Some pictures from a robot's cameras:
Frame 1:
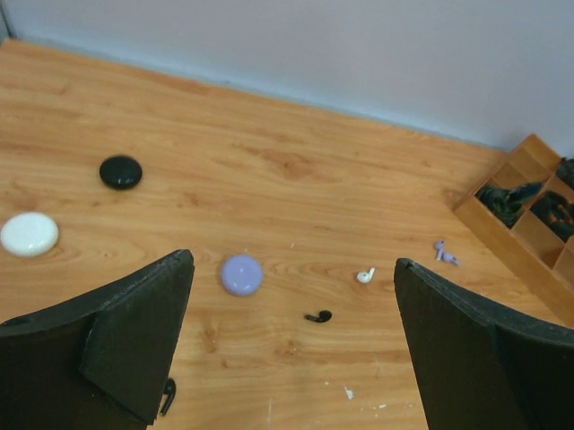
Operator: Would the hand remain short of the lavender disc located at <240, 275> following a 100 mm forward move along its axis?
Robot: Yes.
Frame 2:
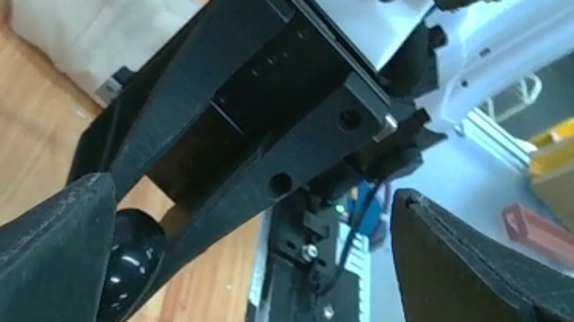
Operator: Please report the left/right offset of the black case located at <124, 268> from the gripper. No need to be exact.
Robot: Roughly 35 mm to the left for the black case located at <124, 268>.
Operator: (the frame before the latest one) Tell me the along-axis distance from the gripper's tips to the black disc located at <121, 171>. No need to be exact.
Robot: Around 238 mm to go.
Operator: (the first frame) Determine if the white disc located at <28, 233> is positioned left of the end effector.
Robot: Yes.
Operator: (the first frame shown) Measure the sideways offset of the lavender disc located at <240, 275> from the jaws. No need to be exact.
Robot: Estimate: 62 mm to the left.
